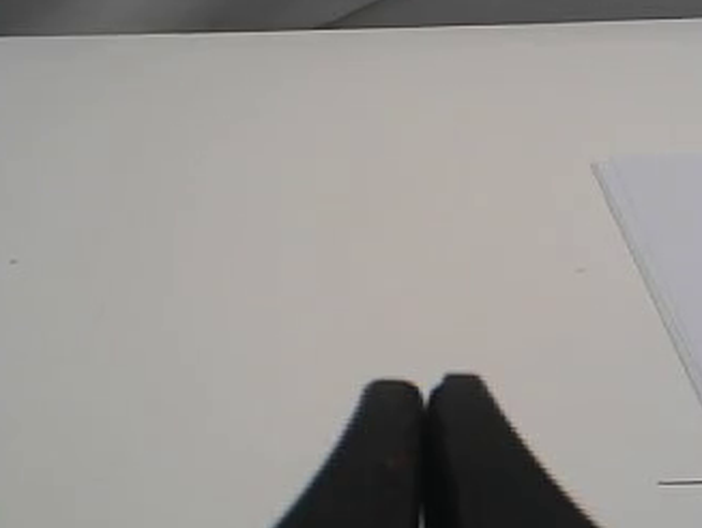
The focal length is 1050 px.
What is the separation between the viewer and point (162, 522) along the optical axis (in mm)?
376

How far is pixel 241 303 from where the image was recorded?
471 mm

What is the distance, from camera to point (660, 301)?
0.459 meters

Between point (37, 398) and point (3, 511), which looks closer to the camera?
point (3, 511)

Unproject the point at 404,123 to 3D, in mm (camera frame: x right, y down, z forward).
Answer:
(31, -80, 598)

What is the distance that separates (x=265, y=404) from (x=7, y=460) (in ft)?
0.313

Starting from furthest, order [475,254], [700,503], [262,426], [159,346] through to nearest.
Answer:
1. [475,254]
2. [159,346]
3. [262,426]
4. [700,503]

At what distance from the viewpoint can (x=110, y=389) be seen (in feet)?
1.413

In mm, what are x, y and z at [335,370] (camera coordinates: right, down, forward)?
(-6, 43, 433)

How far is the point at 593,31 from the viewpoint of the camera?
69.2 centimetres

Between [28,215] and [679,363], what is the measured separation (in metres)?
0.319

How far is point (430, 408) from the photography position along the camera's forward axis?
0.355 ft

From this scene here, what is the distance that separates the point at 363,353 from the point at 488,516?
35.6 cm

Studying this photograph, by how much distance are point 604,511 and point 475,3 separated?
57.6cm

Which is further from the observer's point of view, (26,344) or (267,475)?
(26,344)

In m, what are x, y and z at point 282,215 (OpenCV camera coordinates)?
(-0.034, -0.024, 0.526)

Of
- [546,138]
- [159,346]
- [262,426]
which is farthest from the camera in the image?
[546,138]

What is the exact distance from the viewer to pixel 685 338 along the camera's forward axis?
0.439 meters

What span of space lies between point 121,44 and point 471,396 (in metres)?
0.631

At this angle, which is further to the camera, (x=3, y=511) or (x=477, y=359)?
(x=477, y=359)

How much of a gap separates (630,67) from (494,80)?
86 mm

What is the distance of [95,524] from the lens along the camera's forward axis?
0.377 m

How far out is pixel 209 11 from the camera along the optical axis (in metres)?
0.852
